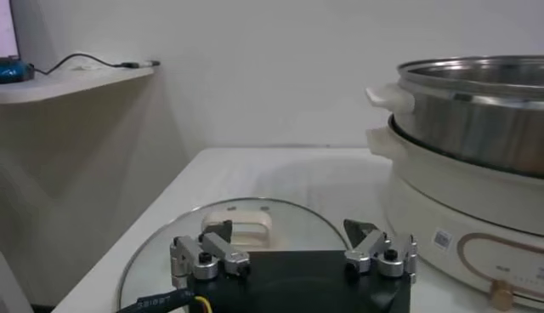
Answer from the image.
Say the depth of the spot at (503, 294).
26.9 centimeters
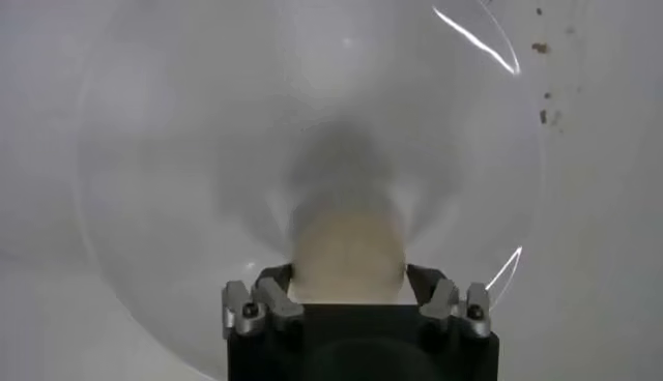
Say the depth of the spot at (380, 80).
25.1 centimeters
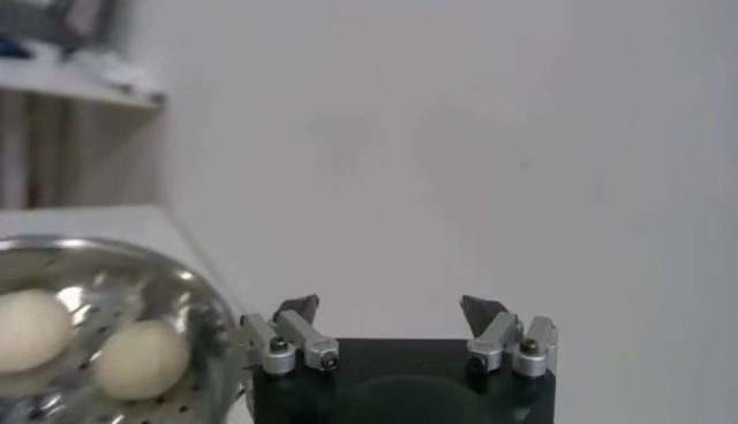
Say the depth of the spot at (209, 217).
74.9 centimeters
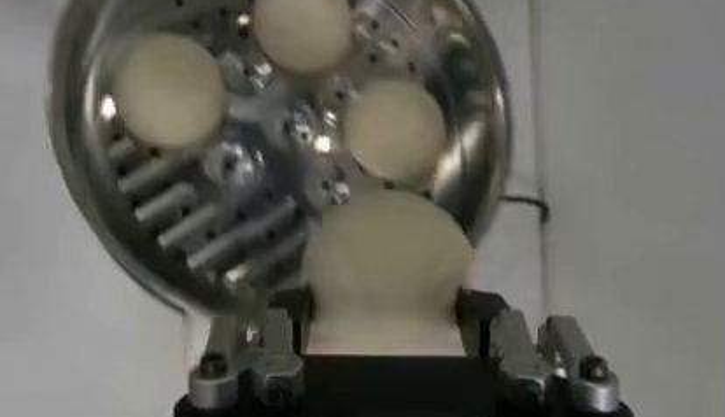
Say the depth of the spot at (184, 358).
50.1 centimeters
